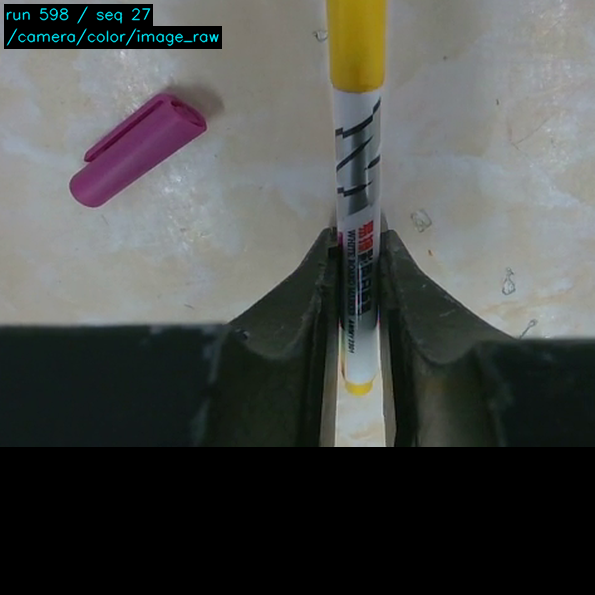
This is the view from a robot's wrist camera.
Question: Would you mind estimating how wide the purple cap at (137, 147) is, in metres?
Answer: 0.014

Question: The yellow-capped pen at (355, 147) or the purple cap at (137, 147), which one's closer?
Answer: yellow-capped pen

